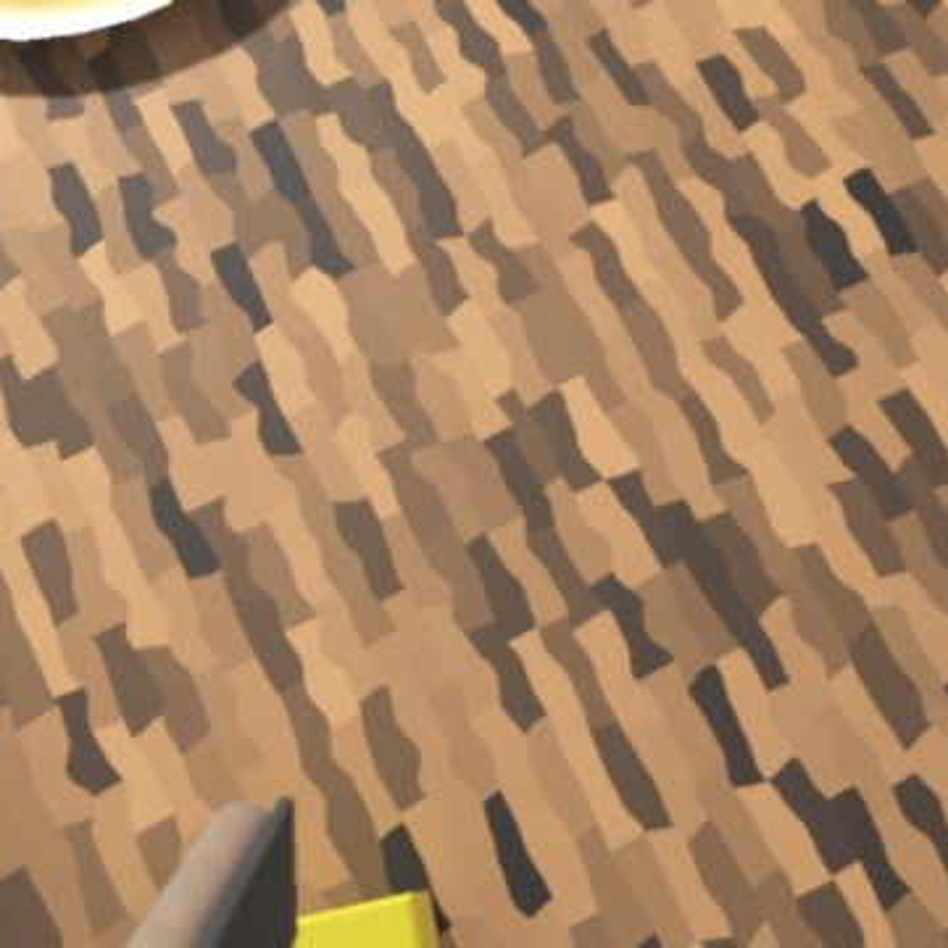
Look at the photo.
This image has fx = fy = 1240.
Prompt: Say whether the arm needs to shift left or right to align with the surface at x=422, y=614.
Response: Left.

Prompt: you're the gripper. is the surface at x=633, y=475 less than 100 mm from your fingertips? Write 1 for yes and 0 for no.
Response: 0

Prompt: How far must the end effector move forward until its tips are level with the surface at x=422, y=614 in millimeters?
Response: Approx. 201 mm.

